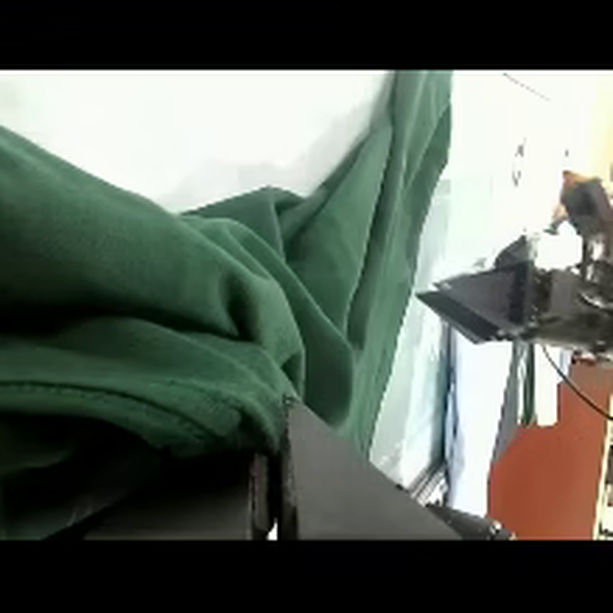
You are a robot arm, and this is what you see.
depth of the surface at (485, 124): 73.1 cm.
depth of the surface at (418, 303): 59.4 cm.
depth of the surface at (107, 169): 26.1 cm.
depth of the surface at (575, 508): 151.0 cm.
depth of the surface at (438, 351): 68.4 cm.
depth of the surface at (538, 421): 122.3 cm.
